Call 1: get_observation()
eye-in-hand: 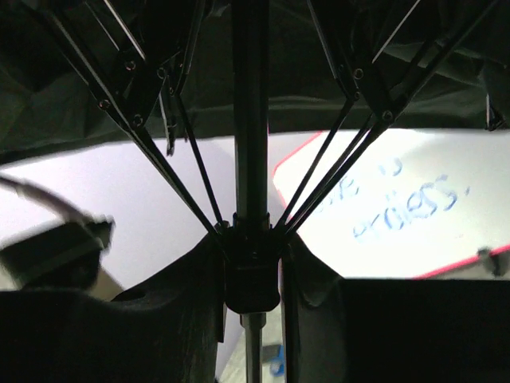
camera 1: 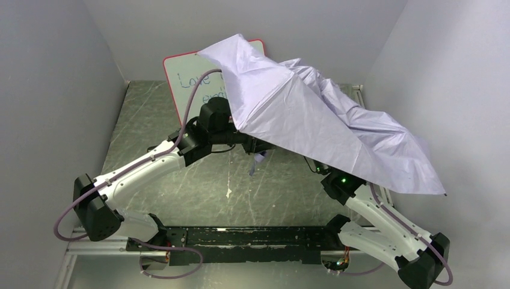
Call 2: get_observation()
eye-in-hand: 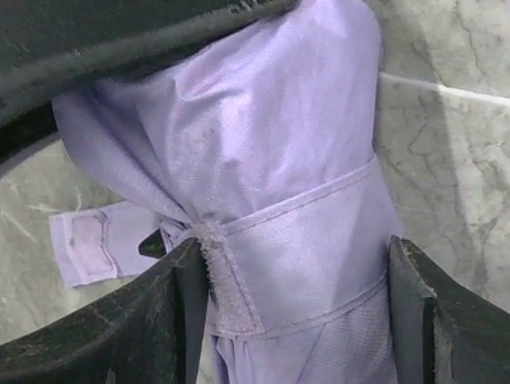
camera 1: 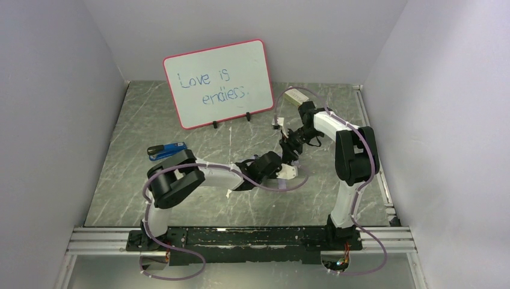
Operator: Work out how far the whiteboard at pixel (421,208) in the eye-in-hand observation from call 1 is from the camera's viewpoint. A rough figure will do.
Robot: Estimated at 20 inches.
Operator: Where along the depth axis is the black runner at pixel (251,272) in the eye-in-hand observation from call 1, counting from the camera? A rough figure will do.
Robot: Its depth is about 5 inches.
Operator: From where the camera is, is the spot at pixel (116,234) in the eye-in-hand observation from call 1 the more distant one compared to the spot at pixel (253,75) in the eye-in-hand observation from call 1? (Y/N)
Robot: Y
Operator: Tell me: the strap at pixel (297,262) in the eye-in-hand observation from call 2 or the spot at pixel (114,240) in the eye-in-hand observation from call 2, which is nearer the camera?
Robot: The strap at pixel (297,262) in the eye-in-hand observation from call 2 is closest.
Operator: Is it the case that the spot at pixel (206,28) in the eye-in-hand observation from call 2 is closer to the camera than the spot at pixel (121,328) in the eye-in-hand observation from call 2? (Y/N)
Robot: N
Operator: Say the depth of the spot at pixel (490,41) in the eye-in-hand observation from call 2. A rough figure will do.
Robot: Maybe 6 inches.
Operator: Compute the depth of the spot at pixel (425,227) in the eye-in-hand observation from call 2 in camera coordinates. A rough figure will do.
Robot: Close to 6 inches.
